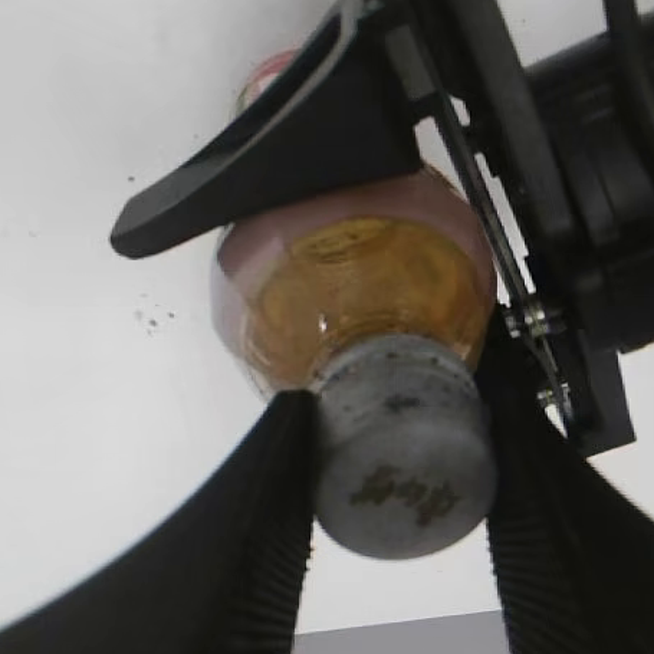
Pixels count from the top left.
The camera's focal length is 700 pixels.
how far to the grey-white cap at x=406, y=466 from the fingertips Around 0.020 m.
